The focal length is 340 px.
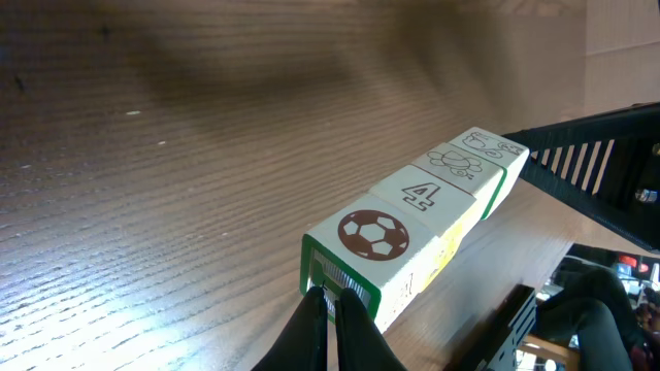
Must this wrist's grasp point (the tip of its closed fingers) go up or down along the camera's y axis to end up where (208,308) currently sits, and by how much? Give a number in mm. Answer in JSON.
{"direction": "down", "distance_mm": 34}

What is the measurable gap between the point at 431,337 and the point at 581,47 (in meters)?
0.637

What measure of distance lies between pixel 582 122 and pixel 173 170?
19.5 cm

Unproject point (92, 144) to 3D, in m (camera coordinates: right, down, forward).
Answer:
(-0.103, -0.018, 0.143)

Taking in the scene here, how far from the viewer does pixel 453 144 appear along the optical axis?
0.150 m

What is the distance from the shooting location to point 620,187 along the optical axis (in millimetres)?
150

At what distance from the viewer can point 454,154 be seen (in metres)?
0.144

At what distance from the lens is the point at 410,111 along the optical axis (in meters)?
0.292

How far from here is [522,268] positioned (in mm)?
522

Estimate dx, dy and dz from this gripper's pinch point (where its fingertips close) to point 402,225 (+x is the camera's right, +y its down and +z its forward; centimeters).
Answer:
(2.3, -2.2, 0.8)

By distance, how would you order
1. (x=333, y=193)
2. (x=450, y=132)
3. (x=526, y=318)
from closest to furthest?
(x=333, y=193) → (x=450, y=132) → (x=526, y=318)

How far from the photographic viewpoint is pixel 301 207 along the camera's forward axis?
22.1 centimetres

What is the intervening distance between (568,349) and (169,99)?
188.3 cm

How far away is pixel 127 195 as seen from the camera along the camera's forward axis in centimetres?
15.3

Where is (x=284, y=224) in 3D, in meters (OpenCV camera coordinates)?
(-0.031, 0.024, 0.213)

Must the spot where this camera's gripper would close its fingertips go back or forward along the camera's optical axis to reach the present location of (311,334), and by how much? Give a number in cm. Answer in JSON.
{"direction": "back", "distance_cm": 2.9}

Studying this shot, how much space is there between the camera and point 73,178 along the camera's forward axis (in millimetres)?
140

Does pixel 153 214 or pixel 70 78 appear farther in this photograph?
pixel 153 214

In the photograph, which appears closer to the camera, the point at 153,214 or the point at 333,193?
the point at 153,214

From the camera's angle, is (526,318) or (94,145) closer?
(94,145)

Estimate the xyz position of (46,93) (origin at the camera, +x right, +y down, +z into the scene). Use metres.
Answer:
(-0.113, -0.037, 0.132)

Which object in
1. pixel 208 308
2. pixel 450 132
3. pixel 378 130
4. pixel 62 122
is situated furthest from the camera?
pixel 450 132

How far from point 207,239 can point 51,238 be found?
0.066 m

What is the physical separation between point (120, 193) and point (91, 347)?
0.070 m

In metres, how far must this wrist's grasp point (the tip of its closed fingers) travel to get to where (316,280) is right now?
0.009

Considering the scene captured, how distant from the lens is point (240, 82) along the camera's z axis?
18.6 centimetres

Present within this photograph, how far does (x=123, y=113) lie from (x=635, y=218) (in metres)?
0.232
